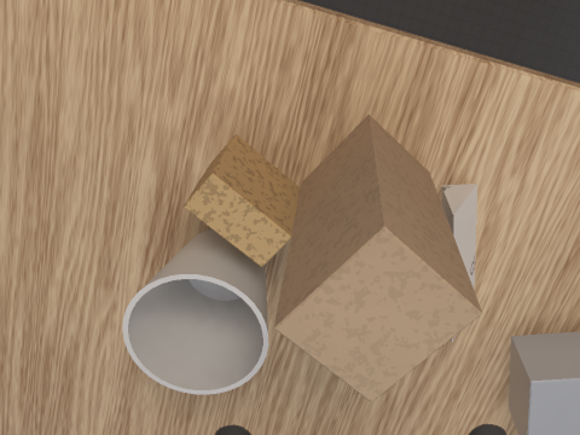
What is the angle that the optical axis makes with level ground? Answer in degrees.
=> about 65 degrees
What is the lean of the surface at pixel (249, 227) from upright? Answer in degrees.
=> about 90 degrees
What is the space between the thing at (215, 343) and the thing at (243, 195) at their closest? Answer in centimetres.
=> about 1.5 centimeters
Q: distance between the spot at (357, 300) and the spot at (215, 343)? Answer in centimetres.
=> about 18.0 centimeters
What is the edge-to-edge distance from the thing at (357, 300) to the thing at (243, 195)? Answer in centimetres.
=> about 0.3 centimeters
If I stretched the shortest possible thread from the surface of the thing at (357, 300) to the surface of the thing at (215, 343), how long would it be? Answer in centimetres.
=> about 4.2 centimeters
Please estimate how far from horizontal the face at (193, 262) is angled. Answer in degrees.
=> about 81 degrees
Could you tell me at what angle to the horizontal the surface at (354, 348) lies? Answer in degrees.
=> about 0 degrees
